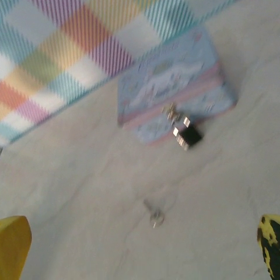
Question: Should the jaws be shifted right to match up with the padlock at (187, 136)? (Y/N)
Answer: Y

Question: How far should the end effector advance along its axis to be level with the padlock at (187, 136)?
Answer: Roughly 24.2 cm

